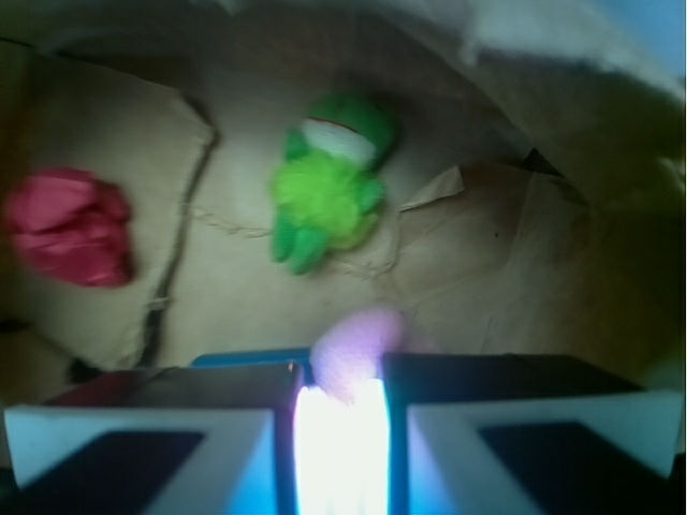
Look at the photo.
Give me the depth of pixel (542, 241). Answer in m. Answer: Looks like 0.149 m.
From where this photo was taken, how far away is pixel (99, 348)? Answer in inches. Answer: I'd say 7.4 in.
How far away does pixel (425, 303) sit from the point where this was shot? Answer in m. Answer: Roughly 0.173 m.
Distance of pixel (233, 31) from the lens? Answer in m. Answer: Around 0.153 m.
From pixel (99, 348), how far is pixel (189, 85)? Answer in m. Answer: Around 0.150 m.
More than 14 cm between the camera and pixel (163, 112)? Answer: yes
